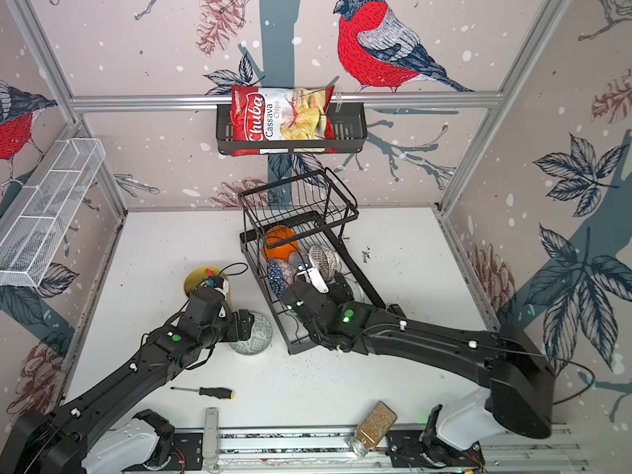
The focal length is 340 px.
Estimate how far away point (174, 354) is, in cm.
57.1
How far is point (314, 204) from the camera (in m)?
0.971
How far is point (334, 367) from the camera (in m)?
0.874
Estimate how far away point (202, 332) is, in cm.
63.4
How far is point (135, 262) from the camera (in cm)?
108.9
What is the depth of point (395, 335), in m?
0.529
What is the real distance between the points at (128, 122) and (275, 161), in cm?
46.8
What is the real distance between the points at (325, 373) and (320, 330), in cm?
32.0
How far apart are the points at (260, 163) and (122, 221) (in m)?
0.563
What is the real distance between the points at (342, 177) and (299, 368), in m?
0.673
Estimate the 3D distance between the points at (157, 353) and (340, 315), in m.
0.321
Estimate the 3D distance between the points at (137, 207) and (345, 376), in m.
0.919
